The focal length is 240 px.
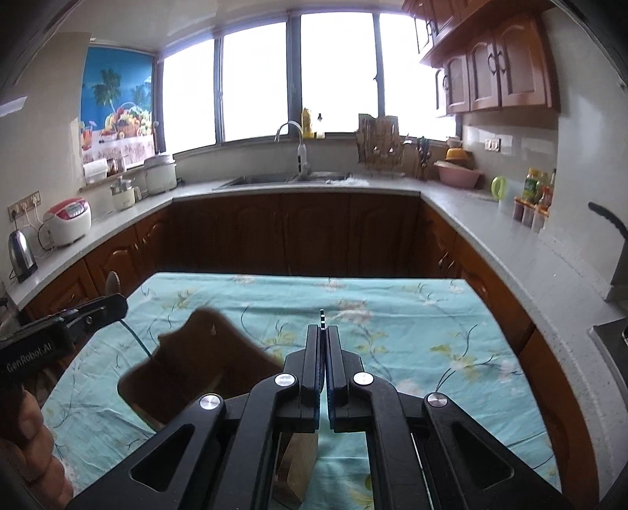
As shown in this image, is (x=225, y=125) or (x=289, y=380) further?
(x=225, y=125)

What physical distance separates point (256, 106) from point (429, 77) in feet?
4.199

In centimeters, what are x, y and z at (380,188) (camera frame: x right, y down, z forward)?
(28.2, -36.0, 102.9)

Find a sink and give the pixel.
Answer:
[275, 179]

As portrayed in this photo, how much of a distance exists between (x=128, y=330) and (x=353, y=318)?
0.398m

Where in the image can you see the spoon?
(113,281)

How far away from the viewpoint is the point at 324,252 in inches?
47.37

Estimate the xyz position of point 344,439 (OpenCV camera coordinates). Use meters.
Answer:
(0.026, 0.173, 0.197)

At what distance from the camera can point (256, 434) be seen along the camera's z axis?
0.050 m

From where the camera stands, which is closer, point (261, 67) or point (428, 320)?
point (428, 320)

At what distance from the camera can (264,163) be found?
1517 mm

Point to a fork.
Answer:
(322, 314)

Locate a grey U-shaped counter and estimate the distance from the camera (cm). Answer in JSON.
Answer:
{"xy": [491, 243], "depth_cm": 48.8}

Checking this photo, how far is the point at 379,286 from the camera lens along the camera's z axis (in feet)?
1.405

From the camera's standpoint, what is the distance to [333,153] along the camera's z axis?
1438mm

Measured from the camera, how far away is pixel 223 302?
389 millimetres

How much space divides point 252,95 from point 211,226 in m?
1.072

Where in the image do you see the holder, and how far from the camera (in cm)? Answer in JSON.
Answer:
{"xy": [196, 361], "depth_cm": 14.4}

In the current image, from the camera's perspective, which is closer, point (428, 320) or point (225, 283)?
point (428, 320)

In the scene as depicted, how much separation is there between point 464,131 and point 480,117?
10.67 inches

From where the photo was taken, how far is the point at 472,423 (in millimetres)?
48

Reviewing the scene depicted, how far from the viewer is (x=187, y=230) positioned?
1.248 m
